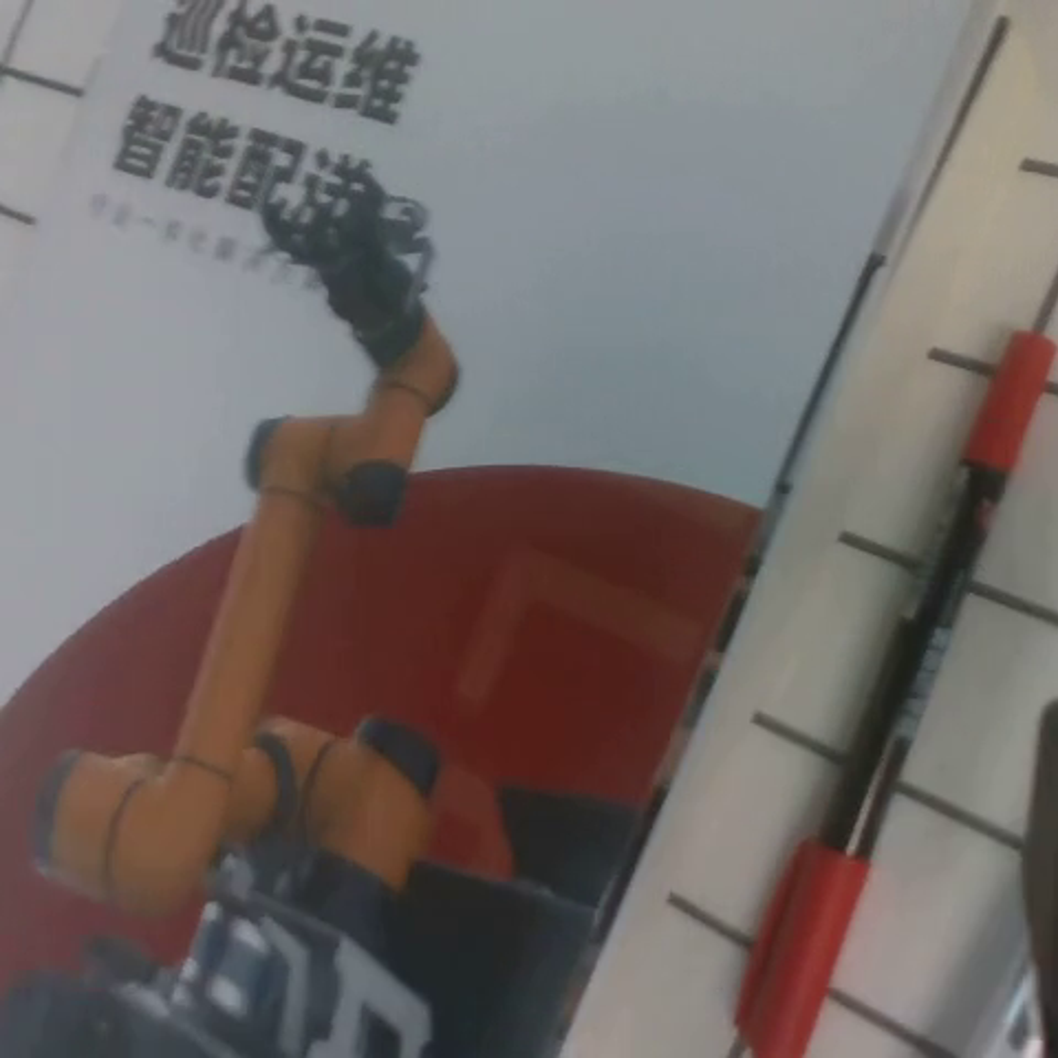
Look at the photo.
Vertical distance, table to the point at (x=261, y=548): 4.1 centimetres
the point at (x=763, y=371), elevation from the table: 3.7 centimetres
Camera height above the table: 24.8 centimetres
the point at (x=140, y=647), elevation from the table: 4.1 centimetres
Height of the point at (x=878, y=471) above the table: 0.0 centimetres
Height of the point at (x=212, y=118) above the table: 3.9 centimetres
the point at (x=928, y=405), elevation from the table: 0.0 centimetres
